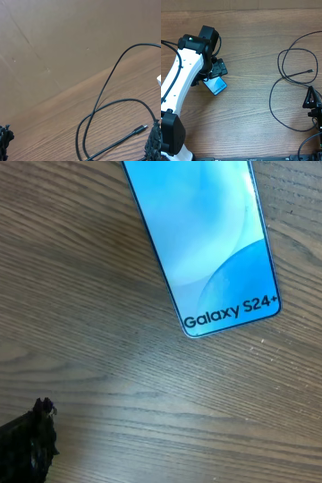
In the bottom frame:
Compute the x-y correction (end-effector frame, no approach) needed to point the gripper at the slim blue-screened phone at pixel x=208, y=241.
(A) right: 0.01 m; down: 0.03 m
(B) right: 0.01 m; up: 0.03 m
(B)

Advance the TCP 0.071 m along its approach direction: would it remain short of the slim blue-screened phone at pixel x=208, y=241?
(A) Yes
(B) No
(A)

